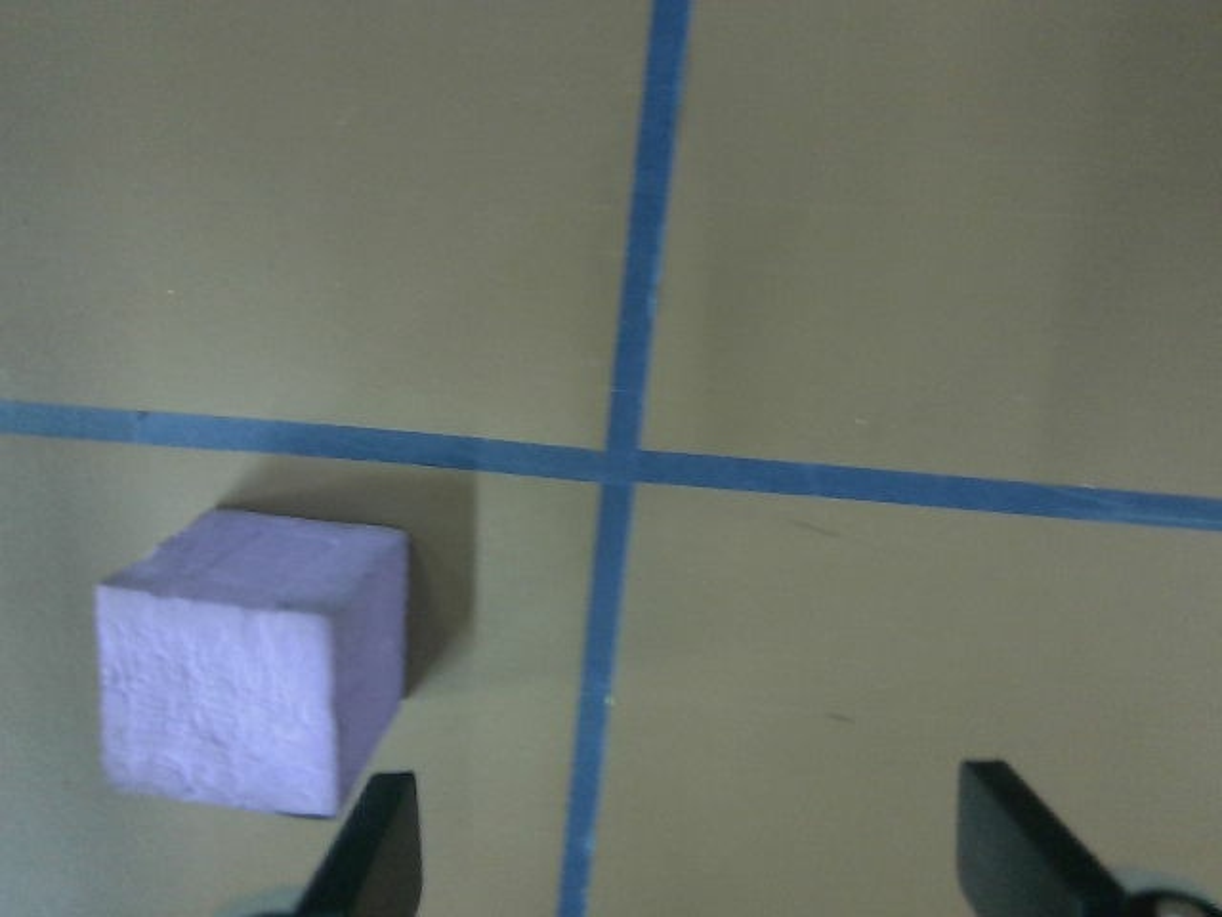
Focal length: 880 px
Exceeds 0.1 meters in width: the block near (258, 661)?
No
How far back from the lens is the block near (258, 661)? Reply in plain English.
About 0.204 meters from the camera.
